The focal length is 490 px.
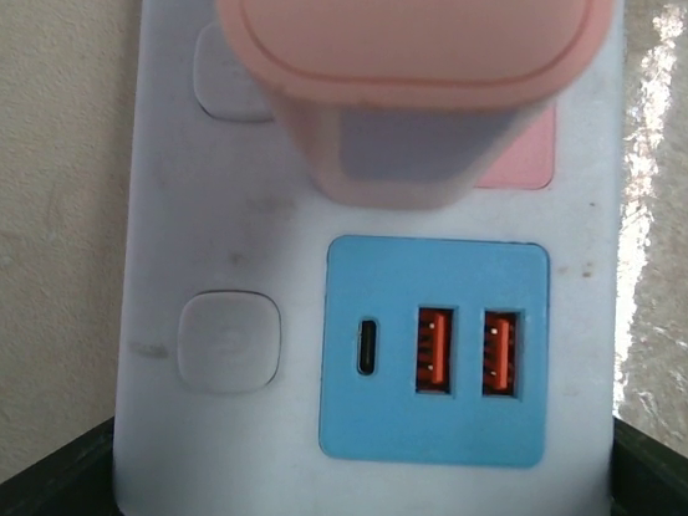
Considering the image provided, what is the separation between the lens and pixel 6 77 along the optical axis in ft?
0.365

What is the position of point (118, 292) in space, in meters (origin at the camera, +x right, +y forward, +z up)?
(-0.049, 0.107, -0.008)

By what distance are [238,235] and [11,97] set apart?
75 millimetres

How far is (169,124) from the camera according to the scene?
0.080 metres

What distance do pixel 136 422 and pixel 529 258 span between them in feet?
0.219

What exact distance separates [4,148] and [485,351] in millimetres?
112

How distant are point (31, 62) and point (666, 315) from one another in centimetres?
15.0

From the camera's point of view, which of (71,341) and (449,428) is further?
(71,341)

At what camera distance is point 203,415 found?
0.076 metres

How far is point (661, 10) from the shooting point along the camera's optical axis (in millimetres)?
104

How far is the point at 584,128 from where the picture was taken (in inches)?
3.01

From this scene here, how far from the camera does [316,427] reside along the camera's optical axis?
0.075 m

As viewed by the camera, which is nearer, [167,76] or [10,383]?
[167,76]

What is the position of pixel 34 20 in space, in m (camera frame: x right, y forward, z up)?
(-0.070, 0.112, 0.054)

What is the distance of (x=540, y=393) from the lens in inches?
2.89

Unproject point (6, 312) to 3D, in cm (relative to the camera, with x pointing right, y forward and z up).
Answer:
(-7.5, 10.8, -1.2)

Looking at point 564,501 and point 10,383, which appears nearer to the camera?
point 564,501

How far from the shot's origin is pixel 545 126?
7.7 centimetres

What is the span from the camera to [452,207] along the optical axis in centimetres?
7.5

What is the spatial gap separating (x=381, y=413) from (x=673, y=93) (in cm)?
9.3

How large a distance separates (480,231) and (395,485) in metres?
0.041
